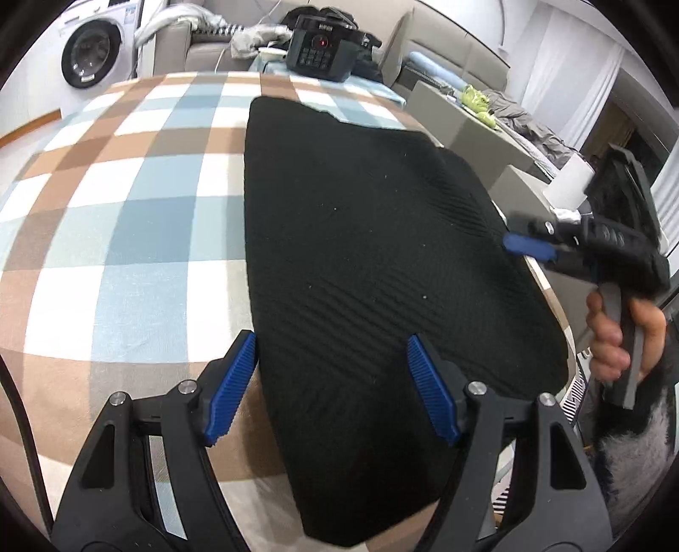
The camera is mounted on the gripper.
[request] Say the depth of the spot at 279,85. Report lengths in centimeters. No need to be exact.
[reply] Around 43 centimeters.
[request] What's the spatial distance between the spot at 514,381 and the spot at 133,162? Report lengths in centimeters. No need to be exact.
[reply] Around 41 centimeters.
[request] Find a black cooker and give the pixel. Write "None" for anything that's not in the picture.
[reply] 318,51
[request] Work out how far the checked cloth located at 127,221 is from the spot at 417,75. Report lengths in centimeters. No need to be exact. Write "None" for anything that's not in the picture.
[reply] Around 307 centimeters.
